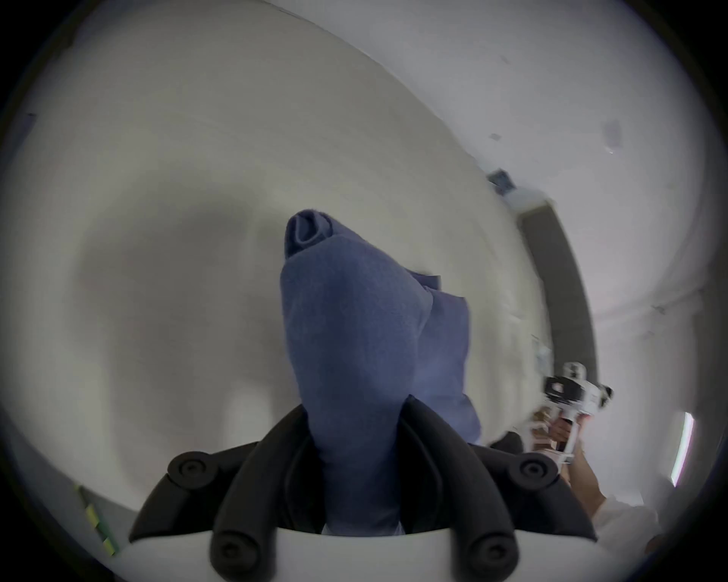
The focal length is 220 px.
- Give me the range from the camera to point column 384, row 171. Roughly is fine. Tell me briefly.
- I'd estimate 21cm.
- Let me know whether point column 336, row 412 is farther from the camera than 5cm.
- yes
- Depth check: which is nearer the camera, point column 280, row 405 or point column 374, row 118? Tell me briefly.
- Point column 280, row 405 is closer to the camera.
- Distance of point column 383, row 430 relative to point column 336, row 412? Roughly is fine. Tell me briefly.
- Somewhere around 2cm.
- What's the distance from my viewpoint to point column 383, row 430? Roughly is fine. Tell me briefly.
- I'd estimate 7cm.
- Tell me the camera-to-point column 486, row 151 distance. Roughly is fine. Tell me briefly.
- 84cm.
